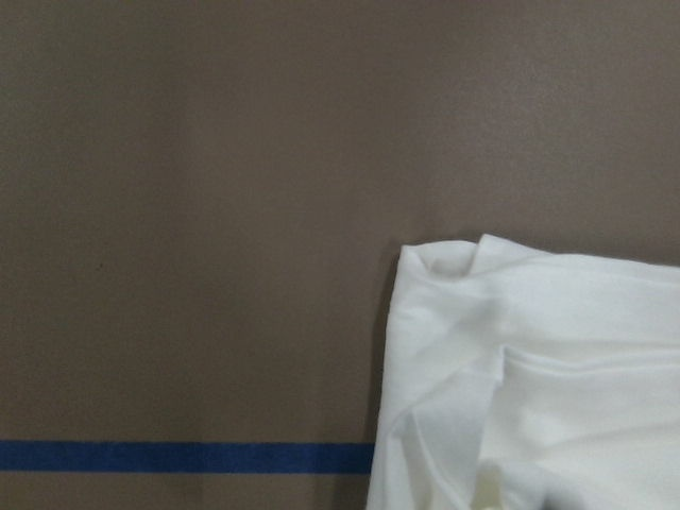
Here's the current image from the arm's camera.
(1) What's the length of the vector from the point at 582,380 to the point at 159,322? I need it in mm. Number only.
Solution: 148
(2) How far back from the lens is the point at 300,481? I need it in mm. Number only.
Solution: 167
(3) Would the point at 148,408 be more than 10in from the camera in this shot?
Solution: nope
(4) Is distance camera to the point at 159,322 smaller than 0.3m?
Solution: yep
